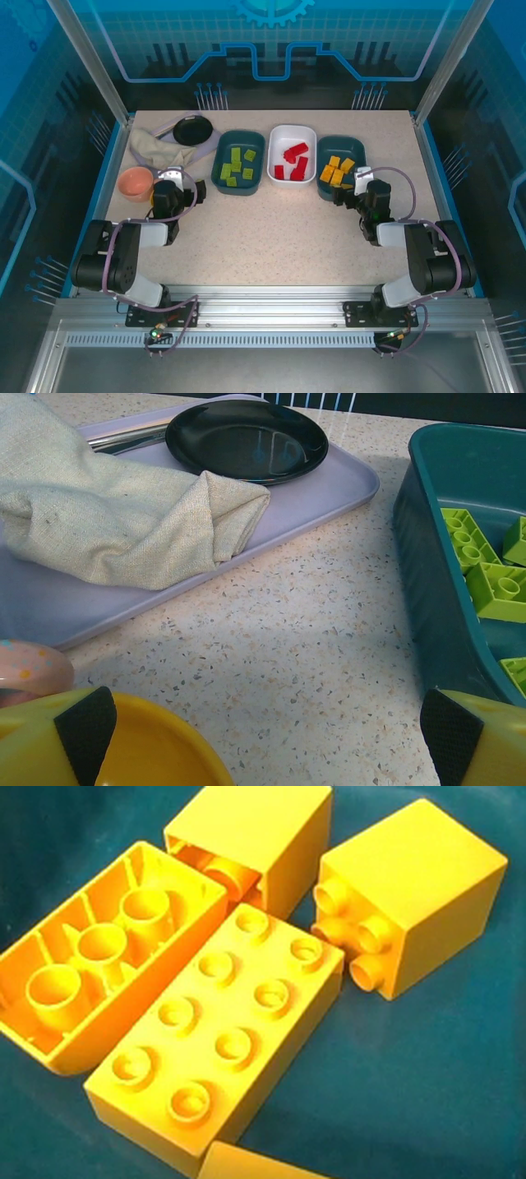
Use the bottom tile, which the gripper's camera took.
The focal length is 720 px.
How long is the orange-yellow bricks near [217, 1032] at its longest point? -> 0.065 m
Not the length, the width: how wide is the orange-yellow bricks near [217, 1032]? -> 0.035 m
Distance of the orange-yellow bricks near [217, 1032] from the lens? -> 0.164 m
